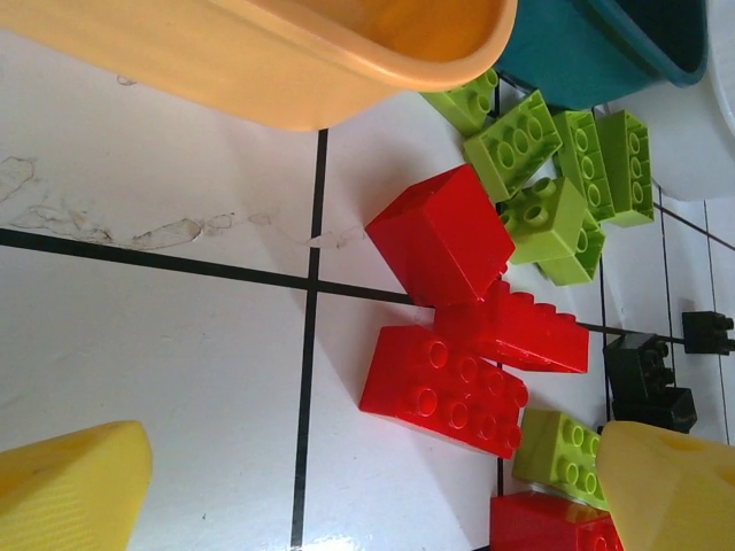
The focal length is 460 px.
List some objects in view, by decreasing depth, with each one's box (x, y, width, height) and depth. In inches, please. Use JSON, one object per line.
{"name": "black toy brick", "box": [682, 311, 53, 44], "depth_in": 13.2}
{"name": "white plastic container", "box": [610, 0, 125, 201], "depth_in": 10.8}
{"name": "green toy brick", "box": [596, 111, 59, 116], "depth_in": 10.4}
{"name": "green toy brick", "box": [554, 111, 62, 111], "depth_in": 10.0}
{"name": "black toy brick", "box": [604, 334, 70, 69], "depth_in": 9.9}
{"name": "black toy brick", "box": [612, 387, 85, 47], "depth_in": 9.5}
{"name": "green toy brick", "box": [539, 211, 66, 75], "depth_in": 8.4}
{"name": "green toy brick", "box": [464, 91, 98, 111], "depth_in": 8.4}
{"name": "green toy brick", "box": [421, 69, 77, 69], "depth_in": 7.9}
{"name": "teal plastic container", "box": [496, 0, 213, 109], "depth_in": 7.8}
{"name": "green toy brick", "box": [512, 409, 96, 102], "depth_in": 7.6}
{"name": "green toy brick", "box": [501, 178, 86, 86], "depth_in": 7.6}
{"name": "red toy brick", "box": [490, 492, 132, 59], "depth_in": 7.1}
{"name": "red toy brick", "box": [434, 280, 155, 93], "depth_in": 6.5}
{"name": "red toy brick", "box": [366, 164, 148, 142], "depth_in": 5.9}
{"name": "red toy brick", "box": [359, 326, 169, 132], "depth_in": 5.9}
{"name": "orange plastic container", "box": [0, 0, 517, 130], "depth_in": 4.0}

